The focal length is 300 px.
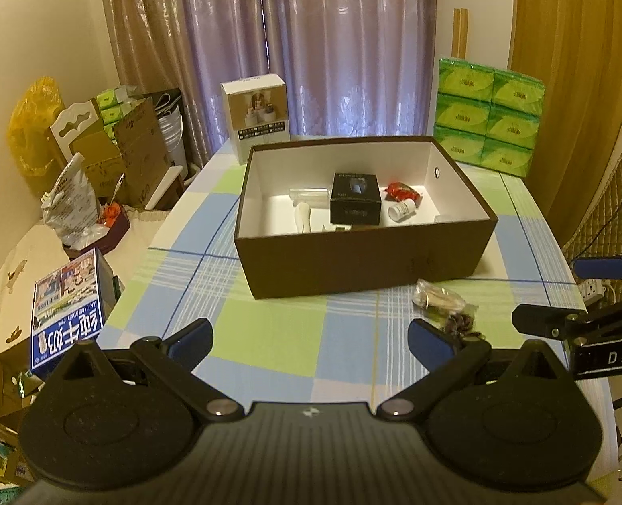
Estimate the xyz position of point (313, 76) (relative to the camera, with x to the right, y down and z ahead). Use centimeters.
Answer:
(1.4, -92.3, 137.5)

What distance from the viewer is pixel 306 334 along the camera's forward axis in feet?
1.25

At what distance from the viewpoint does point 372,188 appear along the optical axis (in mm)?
490

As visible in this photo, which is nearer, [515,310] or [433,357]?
[433,357]

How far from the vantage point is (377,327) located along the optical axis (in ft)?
1.25

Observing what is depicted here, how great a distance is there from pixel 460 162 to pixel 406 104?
35.37 inches

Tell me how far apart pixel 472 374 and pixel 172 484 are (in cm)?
8.2

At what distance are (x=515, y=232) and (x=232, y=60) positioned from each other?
152.9cm

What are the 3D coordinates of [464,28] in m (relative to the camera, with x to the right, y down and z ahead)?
(0.529, -0.769, 0.710)

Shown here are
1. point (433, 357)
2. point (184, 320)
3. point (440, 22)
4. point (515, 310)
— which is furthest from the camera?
point (440, 22)

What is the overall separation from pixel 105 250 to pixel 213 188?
0.61 metres

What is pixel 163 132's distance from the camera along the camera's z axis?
1.34 meters

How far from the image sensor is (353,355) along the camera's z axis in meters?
0.35

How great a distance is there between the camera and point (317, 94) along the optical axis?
1.45 m

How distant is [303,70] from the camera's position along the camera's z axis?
134.9cm

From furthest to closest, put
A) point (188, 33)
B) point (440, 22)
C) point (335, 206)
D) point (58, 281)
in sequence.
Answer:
1. point (188, 33)
2. point (440, 22)
3. point (58, 281)
4. point (335, 206)

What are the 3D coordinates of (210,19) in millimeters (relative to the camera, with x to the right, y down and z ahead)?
(-521, -1203, 1136)

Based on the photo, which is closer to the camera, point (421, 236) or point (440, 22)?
point (421, 236)

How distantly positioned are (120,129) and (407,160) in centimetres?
106.6

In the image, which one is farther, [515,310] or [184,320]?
[184,320]

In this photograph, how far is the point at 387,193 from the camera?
57.4cm

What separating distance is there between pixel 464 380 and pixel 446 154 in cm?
47.8

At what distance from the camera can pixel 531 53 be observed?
465mm
